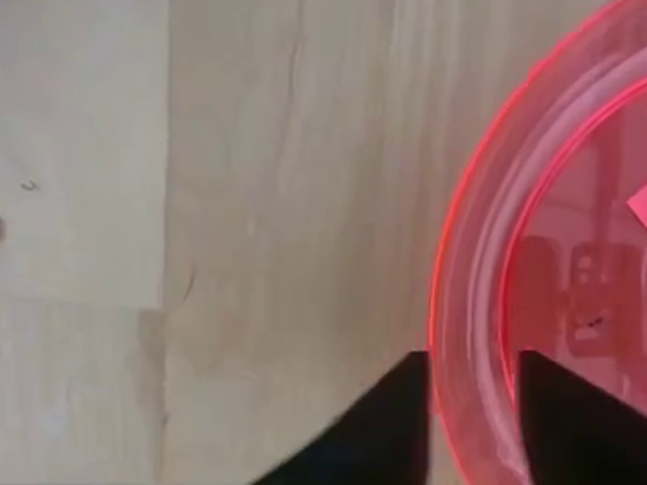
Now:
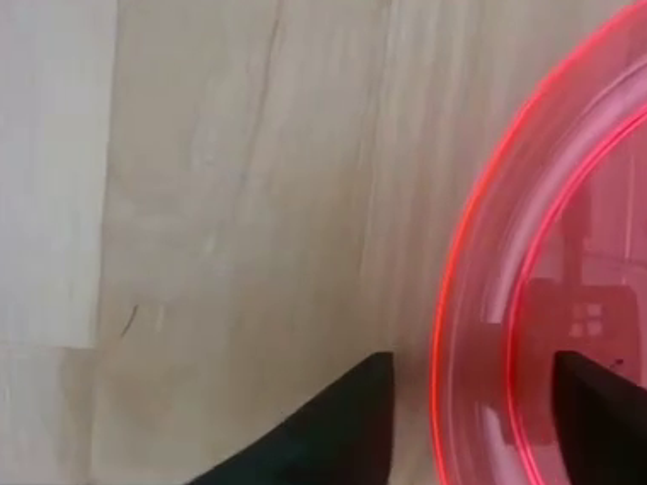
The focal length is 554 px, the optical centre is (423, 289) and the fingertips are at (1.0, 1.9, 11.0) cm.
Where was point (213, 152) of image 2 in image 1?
[249, 146]
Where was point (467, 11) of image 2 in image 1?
[460, 20]
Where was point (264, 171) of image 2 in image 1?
[293, 162]
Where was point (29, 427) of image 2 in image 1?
[117, 374]
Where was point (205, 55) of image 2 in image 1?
[241, 68]
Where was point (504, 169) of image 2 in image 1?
[493, 157]
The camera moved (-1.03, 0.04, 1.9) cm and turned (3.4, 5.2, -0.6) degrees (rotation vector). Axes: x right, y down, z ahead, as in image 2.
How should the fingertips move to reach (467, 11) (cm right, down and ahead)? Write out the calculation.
Match in image 1: (460, 20)
Lens distortion: small
Corrected for the turn = (460, 20) rotated by (-3.4, -5.2, 0.6) degrees = (412, 60)
Disparity in x = 412 − 467 = -55 px
Pixels from centre = 412 − 423 = -11 px
Depth = (focal length × move right − pixels from centre × move ahead) ÷ disparity = (554 × (-1.03) − (-11) × 1.9) ÷ (-55) = (-570.62 − (-20.9)) ÷ (-55) = -549.72 ÷ (-55) = 10.0 cm
Right of the camera = (x − centre x) × depth ÷ focal length = (467 − 423) × 10.0 ÷ 554 = 0.8 cm
Down from the camera = (y − centre y) × depth ÷ focal length = (11 − 289) × 10.0 ÷ 554 = -5.0 cm
From the fingertips = (right, down, depth) − fingertips = (0.8, -5.0, 10.0) − (1.0, 1.9, 11.0) = (-0.2, -6.9, -1.0) cm
If I closed now, would that point be between the fingertips? no
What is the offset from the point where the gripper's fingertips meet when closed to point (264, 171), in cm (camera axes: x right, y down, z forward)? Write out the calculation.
Match in image 1: (293, 162)
Lens distortion: small
Corrected for the turn = (293, 162) rotated by (-3.4, -5.2, 0.6) degrees = (242, 192)
Disparity in x = 242 − 264 = -22 px
Pixels from centre = 242 − 423 = -181 px
Depth = (focal length × move right − pixels from centre × move ahead) ÷ disparity = (554 × (-1.03) − (-181) × 1.9) ÷ (-22) = (-570.62 − (-343.9)) ÷ (-22) = -226.72 ÷ (-22) = 10.3 cm
Right of the camera = (x − centre x) × depth ÷ focal length = (264 − 423) × 10.3 ÷ 554 = -3.0 cm
Down from the camera = (y − centre y) × depth ÷ focal length = (171 − 289) × 10.3 ÷ 554 = -2.2 cm
From the fingertips = (right, down, depth) − fingertips = (-3.0, -2.2, 10.3) − (1.0, 1.9, 11.0) = (-4.0, -4.1, -0.7) cm
If I closed now, would that point be between the fingertips? no
